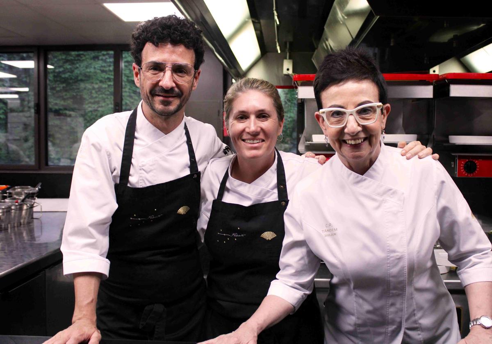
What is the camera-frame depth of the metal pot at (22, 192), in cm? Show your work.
Opposite edges: (6, 192), (38, 190)
True size parallel to the image plane ≈ 21.1 cm
Size in the image = √((38 − 6)² + (192 − 190)²) = 32 px
Focal length ≈ 390 px
Depth = focal length × true size / size in the image = 390 × 21.1 / 32 = 257.2 cm
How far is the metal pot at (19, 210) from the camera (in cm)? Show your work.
Opposite edges: (0, 203), (35, 203)
True size parallel to the image plane ≈ 22.2 cm
Size in the image = 35 − 0 = 35 px
Depth = focal length × true size / size in the image = 390 × 22.2 / 35 = 247.4 cm
